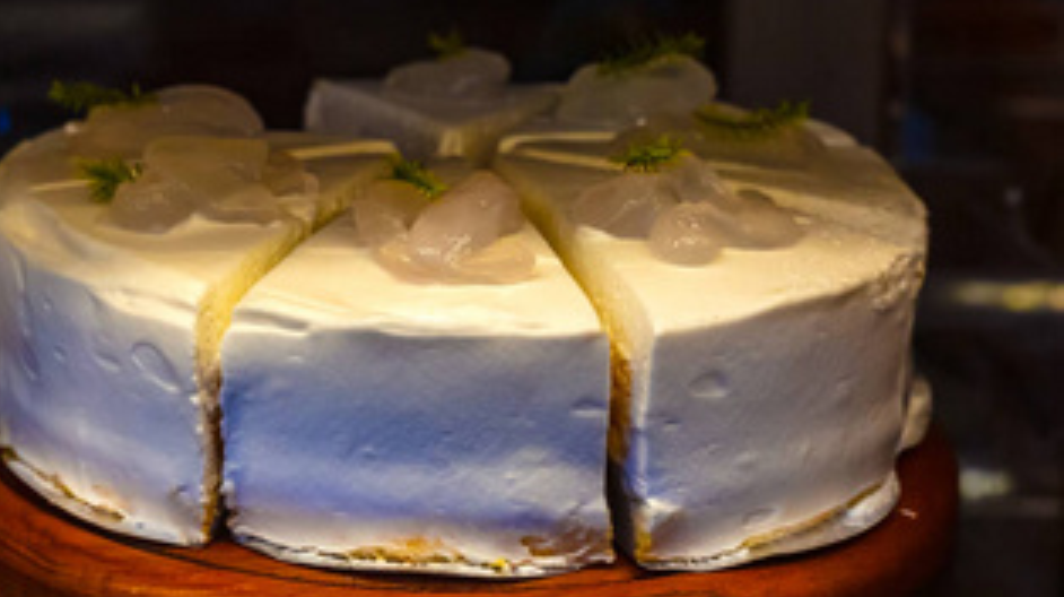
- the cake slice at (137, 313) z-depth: 714 mm
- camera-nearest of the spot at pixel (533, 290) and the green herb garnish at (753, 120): the spot at pixel (533, 290)
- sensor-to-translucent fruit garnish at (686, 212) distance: 735 mm
